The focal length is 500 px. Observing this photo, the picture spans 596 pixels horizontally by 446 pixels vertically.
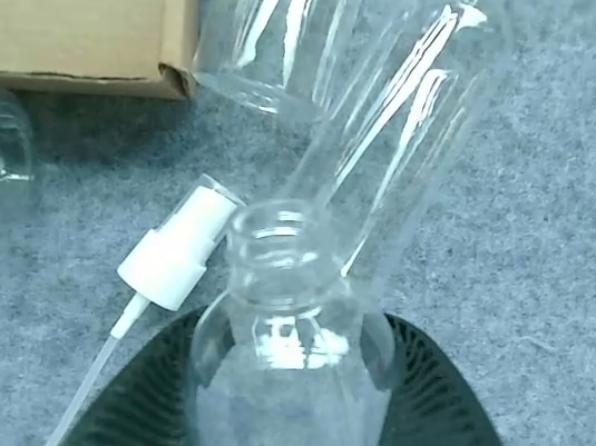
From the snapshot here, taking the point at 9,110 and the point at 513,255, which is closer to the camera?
the point at 9,110

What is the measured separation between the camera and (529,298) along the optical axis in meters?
0.182

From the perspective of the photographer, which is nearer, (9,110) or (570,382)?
(9,110)

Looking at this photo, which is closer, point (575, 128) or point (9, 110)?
point (9, 110)

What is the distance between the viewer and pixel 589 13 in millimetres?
178

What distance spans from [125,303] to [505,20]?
0.164 meters

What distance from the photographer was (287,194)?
0.173m

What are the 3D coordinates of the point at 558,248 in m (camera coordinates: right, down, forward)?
(0.096, 0.009, 0.182)

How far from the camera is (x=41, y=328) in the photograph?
0.171 metres

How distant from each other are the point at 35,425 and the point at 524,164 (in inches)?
7.58

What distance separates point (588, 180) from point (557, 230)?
0.022 m

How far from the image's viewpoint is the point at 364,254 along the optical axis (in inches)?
6.96

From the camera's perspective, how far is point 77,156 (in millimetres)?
168

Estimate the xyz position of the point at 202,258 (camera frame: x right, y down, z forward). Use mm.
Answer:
(-30, 11, 158)

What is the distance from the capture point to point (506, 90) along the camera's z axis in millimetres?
177

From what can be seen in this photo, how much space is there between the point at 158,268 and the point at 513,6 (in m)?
0.150

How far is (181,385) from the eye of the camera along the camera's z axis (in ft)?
0.311

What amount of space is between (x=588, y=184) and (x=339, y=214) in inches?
3.66

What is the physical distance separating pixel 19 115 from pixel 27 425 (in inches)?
4.04

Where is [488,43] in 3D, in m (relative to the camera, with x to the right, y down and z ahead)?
(0.067, -0.063, 0.176)

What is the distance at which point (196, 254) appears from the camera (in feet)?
0.513
